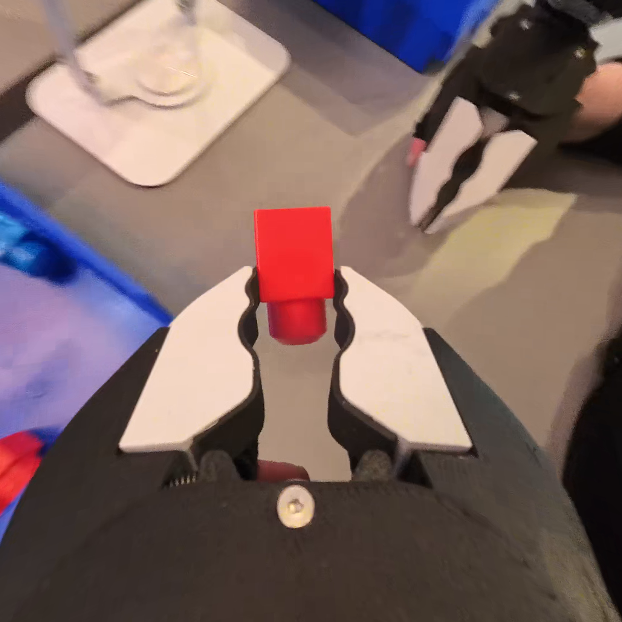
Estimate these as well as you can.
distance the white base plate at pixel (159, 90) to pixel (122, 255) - 17.0 cm
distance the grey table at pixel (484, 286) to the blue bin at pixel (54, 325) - 37.9 cm
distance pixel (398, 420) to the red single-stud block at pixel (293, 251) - 7.6 cm
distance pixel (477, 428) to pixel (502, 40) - 26.1 cm
